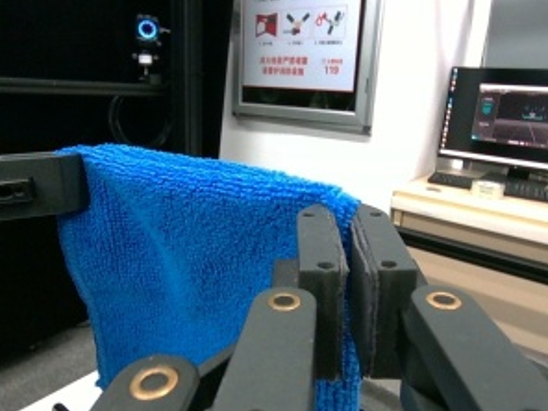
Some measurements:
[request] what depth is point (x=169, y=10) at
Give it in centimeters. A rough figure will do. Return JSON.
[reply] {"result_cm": 145}
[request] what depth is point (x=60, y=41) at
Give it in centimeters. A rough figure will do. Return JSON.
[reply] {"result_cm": 123}
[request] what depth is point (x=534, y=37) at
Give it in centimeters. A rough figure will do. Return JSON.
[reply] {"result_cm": 153}
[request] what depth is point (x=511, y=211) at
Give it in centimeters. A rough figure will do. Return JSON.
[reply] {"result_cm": 115}
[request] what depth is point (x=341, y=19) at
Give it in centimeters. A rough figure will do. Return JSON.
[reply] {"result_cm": 131}
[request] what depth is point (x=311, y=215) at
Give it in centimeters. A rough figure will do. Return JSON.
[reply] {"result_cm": 11}
